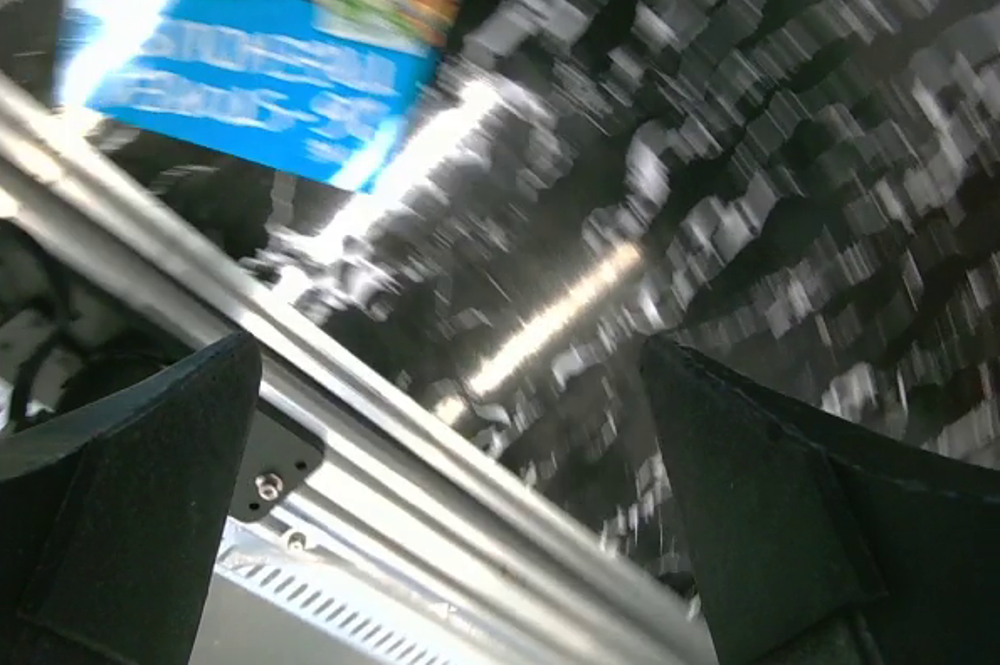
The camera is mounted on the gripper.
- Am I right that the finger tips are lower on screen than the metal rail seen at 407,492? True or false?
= false
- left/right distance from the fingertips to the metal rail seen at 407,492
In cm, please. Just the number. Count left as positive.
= 3.3
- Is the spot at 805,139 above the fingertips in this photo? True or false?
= true
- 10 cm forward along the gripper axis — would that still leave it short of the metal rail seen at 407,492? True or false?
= false
